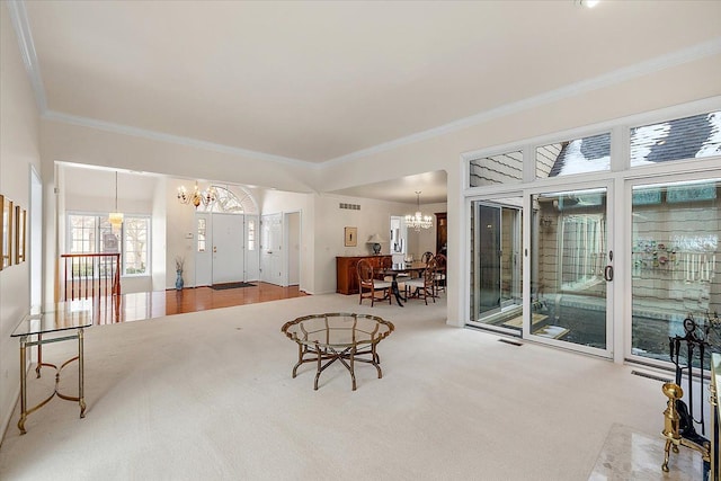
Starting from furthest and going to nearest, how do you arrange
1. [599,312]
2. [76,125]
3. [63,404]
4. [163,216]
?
1. [163,216]
2. [76,125]
3. [599,312]
4. [63,404]

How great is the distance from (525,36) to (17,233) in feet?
14.3

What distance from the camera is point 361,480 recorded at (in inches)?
68.9

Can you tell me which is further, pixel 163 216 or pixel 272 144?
pixel 163 216

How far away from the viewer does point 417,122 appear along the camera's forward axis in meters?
4.67

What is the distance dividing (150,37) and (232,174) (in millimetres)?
3294

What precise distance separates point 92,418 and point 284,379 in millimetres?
1398

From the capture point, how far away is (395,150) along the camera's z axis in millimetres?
5633

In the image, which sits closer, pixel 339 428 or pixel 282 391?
pixel 339 428

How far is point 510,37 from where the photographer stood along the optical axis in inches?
107

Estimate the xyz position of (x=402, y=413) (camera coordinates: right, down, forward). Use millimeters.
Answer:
(313, 1286, 2408)

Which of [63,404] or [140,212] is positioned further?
[140,212]

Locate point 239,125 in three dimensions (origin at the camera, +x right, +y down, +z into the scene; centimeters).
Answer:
(-178, -169, 478)

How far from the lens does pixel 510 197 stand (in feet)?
14.4

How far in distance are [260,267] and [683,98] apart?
950 centimetres

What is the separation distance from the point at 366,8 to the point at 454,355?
3383 mm

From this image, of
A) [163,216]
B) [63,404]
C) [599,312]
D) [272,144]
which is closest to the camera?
[63,404]

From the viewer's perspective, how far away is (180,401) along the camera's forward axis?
8.52 feet

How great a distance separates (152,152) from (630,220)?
252 inches

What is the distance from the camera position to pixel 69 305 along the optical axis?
125 inches

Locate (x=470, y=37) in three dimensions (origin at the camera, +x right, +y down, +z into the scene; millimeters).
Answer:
(921, -1700, 2725)

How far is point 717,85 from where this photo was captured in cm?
286

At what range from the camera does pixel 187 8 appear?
2.38m
